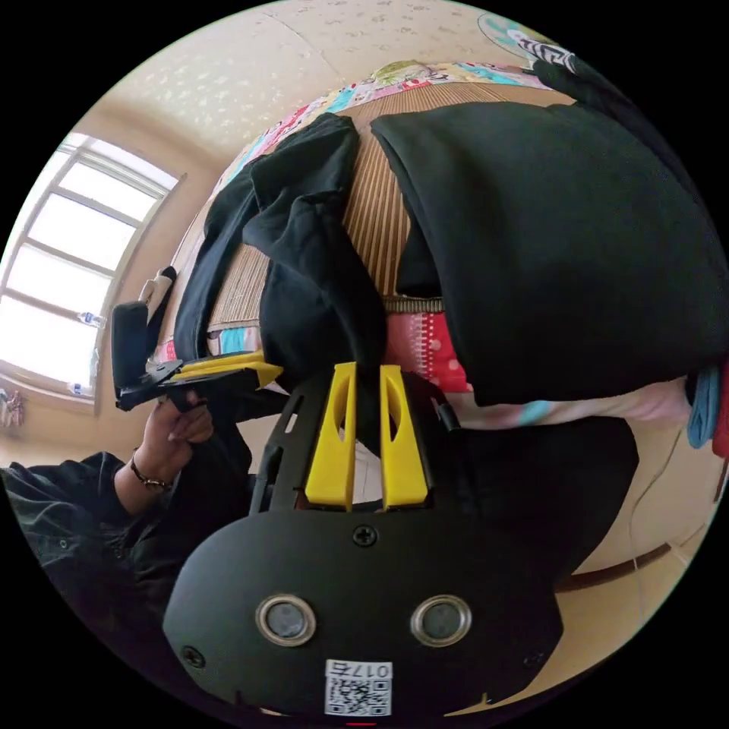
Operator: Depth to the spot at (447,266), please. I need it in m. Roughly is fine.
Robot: 0.10 m
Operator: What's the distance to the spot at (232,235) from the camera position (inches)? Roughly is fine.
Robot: 14 in
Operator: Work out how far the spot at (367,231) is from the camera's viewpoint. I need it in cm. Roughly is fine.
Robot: 22 cm
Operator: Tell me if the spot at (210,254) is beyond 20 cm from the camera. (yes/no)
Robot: Yes
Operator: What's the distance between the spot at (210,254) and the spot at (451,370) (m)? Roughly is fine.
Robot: 0.61 m
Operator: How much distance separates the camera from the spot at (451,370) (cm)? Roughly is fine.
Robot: 18 cm
